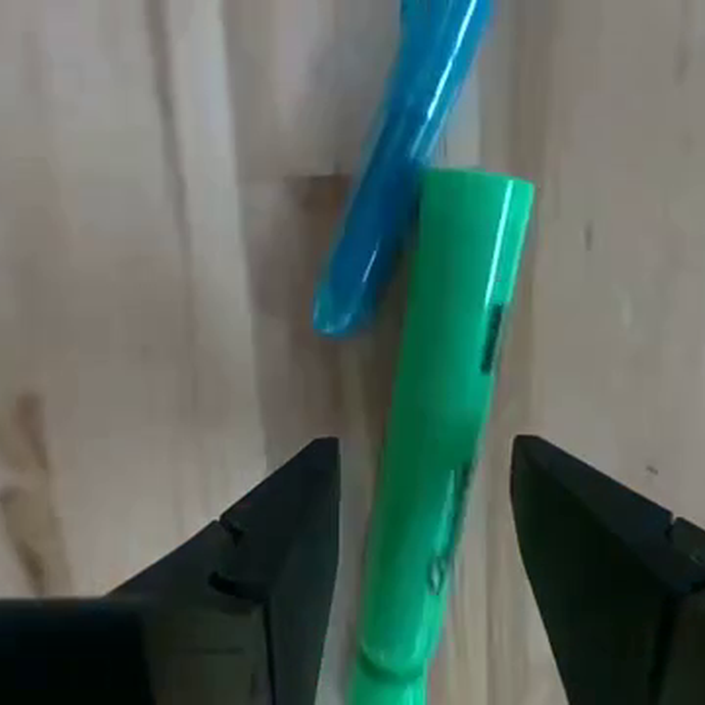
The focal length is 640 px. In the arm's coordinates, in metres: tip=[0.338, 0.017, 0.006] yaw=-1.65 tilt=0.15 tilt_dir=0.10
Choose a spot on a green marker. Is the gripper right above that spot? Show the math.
Green marker: pixel (449, 392)
Going straight down, the gripper lands at: (434, 460)
Gap right in the picture ≈ 0.002 m
Gap up in the picture ≈ 0.012 m
Picture right, in the arm's axes = (cos(yaw), sin(yaw)) = (cos(-1.65), sin(-1.65)) = (-0.079, -0.997)
Picture up, in the arm's axes = (-sin(yaw), cos(yaw)) = (0.997, -0.079)
Move = gap right × picture right + gap up × picture up = 0.002 × (-0.079, -0.997) + 0.012 × (0.997, -0.079) = (0.012, -0.003) m
Target = tip + move = (0.338, 0.017) + (0.012, -0.003) = (0.350, 0.014) m
Distance to move = √(0.012² + (-0.003)²) = 0.012 m
Lined up (within 0.02 m)? 0.012 < 0.02, so yes
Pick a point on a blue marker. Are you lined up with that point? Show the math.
Blue marker: pixel (408, 159)
Going straight down, the gripper lands at: (434, 460)
Gap right in the picture ≈ -0.005 m
Gap up in the picture ≈ 0.051 m
Picture right, in the arm's axes = (cos(yaw), sin(yaw)) = (cos(-1.65), sin(-1.65)) = (-0.079, -0.997)
Picture up, in the arm's axes = (-sin(yaw), cos(yaw)) = (0.997, -0.079)
Move = gap right × picture right + gap up × picture up = -0.005 × (-0.079, -0.997) + 0.051 × (0.997, -0.079) = (0.051, 0.001) m
Target = tip + move = (0.338, 0.017) + (0.051, 0.001) = (0.389, 0.018) m
Distance to move = √(0.051² + 0.001²) = 0.051 m
Lined up (within 0.02 m)? 0.051 ≥ 0.02, so no
